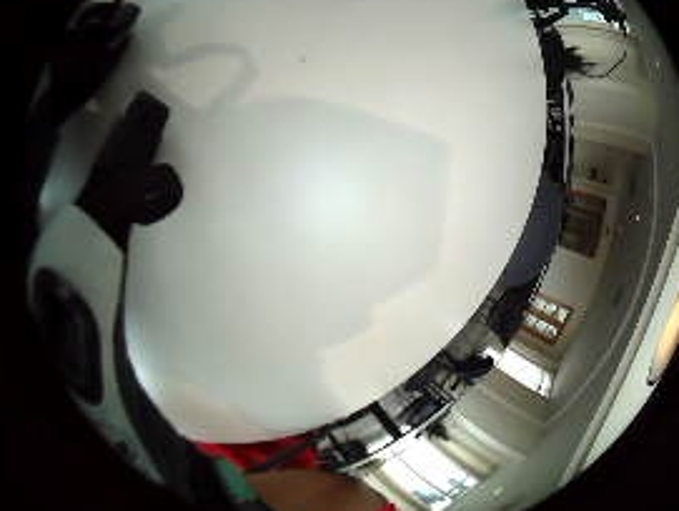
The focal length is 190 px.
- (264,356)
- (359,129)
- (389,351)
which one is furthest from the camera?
(389,351)

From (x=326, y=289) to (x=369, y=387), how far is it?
4.96 inches

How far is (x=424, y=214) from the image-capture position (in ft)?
0.345

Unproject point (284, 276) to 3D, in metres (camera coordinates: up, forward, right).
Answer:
(-0.010, 0.086, -0.025)

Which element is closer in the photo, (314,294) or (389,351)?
(314,294)

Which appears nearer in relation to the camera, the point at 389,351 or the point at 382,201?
the point at 382,201

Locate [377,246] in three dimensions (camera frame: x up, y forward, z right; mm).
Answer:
(4, 100, 20)

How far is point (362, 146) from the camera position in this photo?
0.246ft

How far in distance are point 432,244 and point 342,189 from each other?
0.076 meters

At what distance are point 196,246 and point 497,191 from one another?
231 mm

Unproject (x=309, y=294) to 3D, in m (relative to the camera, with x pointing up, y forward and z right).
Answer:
(-0.020, 0.095, -0.015)

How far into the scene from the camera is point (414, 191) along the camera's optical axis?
9.6 centimetres

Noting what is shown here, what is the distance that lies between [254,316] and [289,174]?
0.226 ft

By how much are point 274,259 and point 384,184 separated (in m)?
0.063

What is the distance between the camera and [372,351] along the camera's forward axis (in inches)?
5.30

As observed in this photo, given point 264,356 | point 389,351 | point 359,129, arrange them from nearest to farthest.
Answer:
point 359,129 < point 264,356 < point 389,351

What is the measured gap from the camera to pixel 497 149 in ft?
0.383

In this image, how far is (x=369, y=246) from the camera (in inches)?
3.84

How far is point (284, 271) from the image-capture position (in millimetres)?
85

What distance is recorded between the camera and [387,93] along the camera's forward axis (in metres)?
0.067

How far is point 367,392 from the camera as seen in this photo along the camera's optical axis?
159 mm

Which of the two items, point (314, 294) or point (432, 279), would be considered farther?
point (432, 279)

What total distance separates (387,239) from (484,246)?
13.8cm
